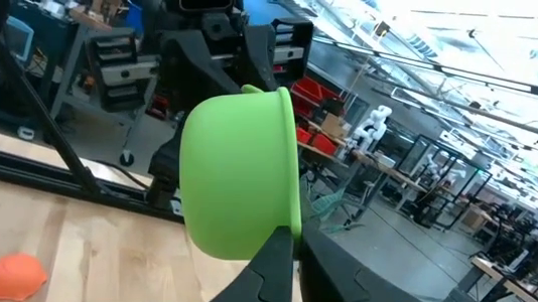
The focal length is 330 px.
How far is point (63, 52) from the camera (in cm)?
232.9
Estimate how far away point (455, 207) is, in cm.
548.4
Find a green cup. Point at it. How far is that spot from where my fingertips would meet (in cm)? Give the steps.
Where the fingertips would meet: pixel (290, 238), depth ≈ 10.9 cm
Green cup: pixel (240, 174), depth ≈ 10.9 cm
Forward = object depth - fingertip depth = 10.9 - 10.9 = 0.0 cm
Right of the fingertips ≈ -1.7 cm
Down from the fingertips ≈ -2.1 cm
Distance = √(forward² + right² + down²) = √(0.0² + (-1.7)² + (-2.1)²) = 2.7 cm
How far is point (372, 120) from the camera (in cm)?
370.1
